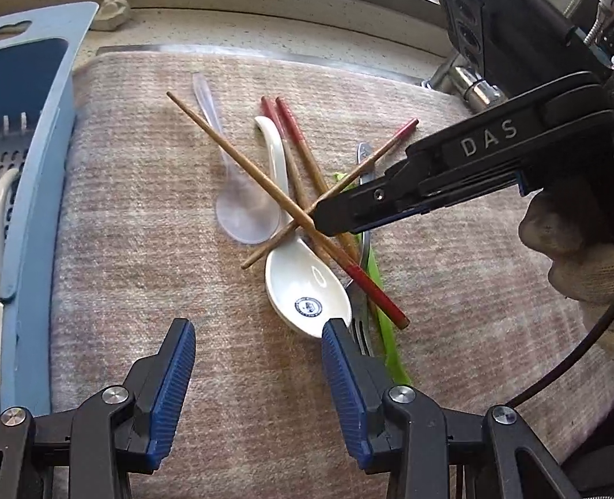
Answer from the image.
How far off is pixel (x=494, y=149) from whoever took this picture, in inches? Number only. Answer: 4.0
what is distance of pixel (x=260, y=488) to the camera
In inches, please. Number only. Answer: 5.7
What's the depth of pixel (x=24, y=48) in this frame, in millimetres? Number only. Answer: 155
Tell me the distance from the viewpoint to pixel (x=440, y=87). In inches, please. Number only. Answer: 15.3
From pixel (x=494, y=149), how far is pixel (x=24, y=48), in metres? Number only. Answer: 0.277
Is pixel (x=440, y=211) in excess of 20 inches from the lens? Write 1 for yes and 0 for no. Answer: 0
